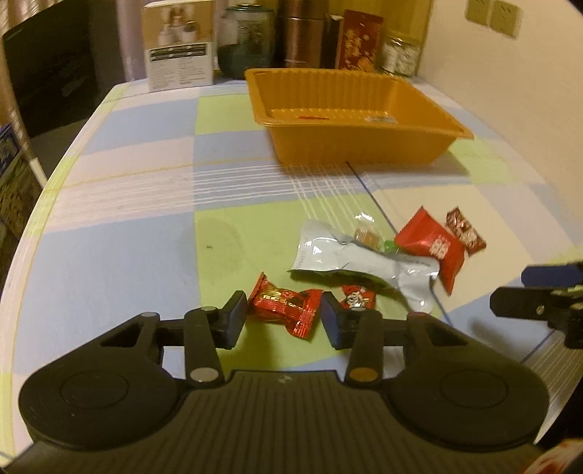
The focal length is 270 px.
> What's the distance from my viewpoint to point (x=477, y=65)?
It's about 458 mm away.
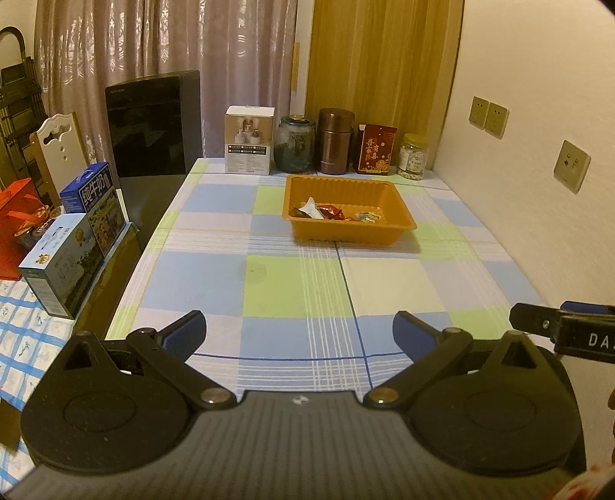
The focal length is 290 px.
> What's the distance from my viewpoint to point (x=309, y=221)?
It's about 540 mm away.
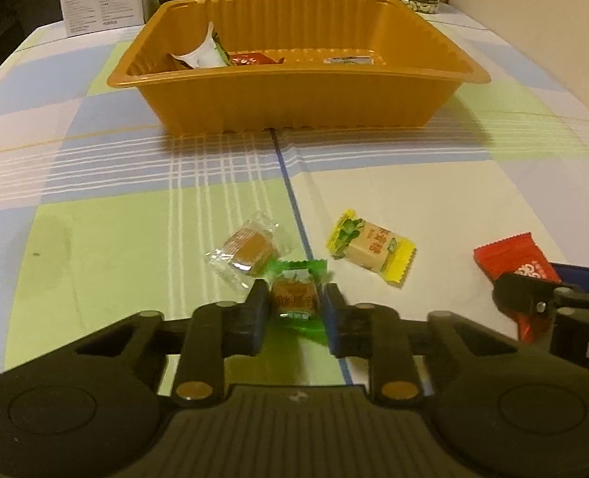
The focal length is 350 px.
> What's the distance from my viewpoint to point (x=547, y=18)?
It's about 371 mm away.
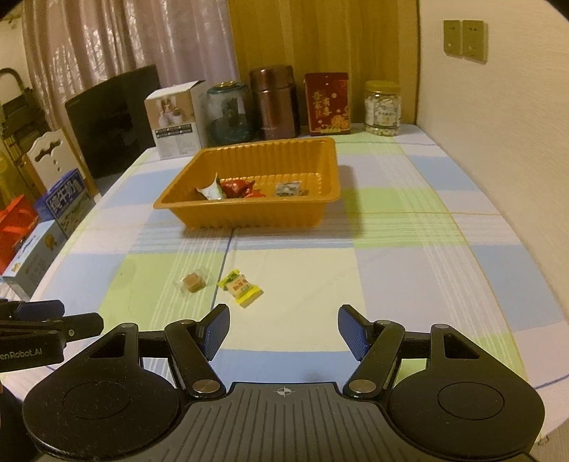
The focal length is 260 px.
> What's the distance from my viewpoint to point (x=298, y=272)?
It's about 324 mm away.
